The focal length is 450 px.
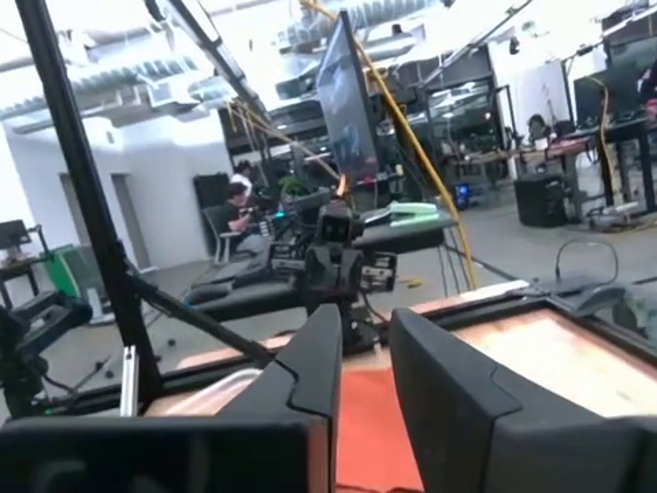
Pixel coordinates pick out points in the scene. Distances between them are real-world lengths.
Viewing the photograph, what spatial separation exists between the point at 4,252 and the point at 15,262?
5.58 inches

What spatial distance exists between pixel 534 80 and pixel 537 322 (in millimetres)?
5445

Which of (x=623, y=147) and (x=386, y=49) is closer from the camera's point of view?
(x=623, y=147)

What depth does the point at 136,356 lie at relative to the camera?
0.77 metres

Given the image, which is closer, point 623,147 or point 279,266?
point 279,266

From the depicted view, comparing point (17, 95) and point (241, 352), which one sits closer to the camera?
point (241, 352)

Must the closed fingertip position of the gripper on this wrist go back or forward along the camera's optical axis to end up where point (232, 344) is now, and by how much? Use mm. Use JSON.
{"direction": "forward", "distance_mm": 677}

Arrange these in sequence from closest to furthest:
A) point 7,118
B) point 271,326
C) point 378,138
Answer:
point 378,138 → point 271,326 → point 7,118

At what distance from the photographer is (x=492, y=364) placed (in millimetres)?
77

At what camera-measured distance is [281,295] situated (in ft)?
3.77

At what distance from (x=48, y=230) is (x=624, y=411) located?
5.61m

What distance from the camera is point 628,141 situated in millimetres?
4162

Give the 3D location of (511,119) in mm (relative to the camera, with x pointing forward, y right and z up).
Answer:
(5479, 2222, 1541)

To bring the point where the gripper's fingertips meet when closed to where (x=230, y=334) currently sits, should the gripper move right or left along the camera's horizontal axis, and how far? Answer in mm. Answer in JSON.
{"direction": "left", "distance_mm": 182}

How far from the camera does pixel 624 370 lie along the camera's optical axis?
1.852 ft

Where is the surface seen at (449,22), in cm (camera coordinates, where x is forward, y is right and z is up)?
(558.2, 150.6, 278.7)

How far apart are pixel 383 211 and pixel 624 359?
722 mm

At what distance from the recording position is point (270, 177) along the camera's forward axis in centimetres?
553.0

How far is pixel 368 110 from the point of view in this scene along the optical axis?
39.39 inches

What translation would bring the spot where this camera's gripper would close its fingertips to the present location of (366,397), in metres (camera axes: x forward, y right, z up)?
(0.487, 0.043, -0.184)

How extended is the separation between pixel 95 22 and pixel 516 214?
5001 millimetres

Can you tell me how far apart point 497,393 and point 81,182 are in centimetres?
79.6

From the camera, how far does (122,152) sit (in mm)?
5356

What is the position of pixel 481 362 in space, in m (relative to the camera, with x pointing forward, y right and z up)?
(0.077, 0.026, -0.020)

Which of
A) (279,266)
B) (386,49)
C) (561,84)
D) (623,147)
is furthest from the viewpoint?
(386,49)

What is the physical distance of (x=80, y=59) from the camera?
4400 millimetres

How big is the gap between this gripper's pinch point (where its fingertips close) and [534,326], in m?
0.73
